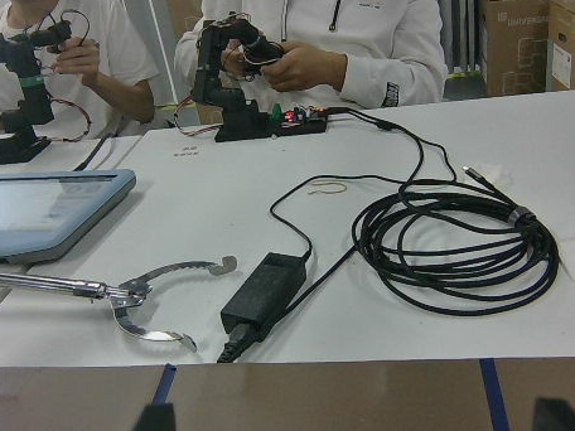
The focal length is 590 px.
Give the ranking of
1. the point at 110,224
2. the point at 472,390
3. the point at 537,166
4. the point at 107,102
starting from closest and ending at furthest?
the point at 472,390 < the point at 537,166 < the point at 110,224 < the point at 107,102

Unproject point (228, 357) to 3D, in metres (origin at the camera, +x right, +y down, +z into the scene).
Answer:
(-0.054, 0.131, 0.549)

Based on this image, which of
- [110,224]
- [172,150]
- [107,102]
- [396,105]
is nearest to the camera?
[110,224]

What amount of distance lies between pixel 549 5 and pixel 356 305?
244.3cm

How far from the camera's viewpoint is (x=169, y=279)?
2.297ft

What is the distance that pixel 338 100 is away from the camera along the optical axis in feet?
4.023

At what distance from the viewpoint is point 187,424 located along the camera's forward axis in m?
0.415

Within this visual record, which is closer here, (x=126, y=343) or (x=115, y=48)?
(x=126, y=343)

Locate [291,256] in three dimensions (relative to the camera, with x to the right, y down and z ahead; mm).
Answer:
(5, 45, 651)

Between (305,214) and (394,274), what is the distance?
7.15 inches

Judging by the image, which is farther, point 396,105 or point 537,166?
point 396,105

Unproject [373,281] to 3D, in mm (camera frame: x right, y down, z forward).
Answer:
(94, 72, 634)

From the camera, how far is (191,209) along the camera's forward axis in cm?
84.1

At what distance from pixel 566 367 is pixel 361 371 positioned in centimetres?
14.2

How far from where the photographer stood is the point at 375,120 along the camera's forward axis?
985 millimetres

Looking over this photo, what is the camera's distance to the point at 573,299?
55.8 centimetres

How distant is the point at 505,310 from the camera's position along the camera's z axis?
56.2 centimetres

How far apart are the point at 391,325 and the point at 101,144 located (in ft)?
2.459

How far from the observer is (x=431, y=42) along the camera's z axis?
129.0 cm

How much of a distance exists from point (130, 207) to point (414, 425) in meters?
0.603

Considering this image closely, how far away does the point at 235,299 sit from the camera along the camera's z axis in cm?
60.0

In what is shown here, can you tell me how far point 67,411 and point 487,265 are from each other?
1.370ft
